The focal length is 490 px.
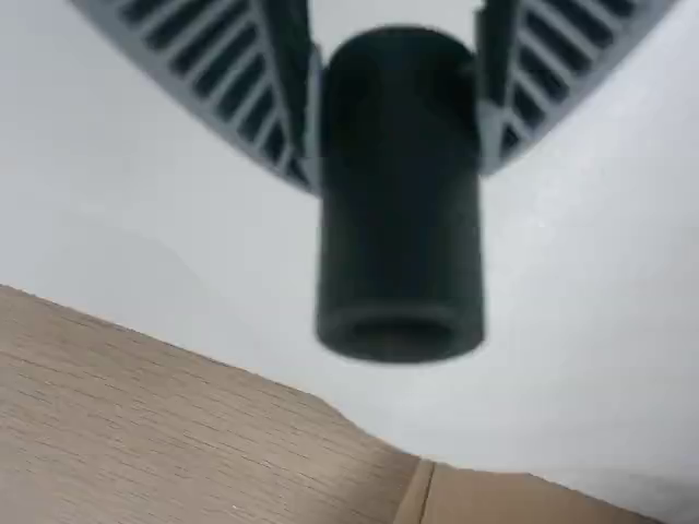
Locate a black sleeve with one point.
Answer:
(400, 197)

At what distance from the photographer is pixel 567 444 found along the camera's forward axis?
0.215 meters

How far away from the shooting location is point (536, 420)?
8.64 inches
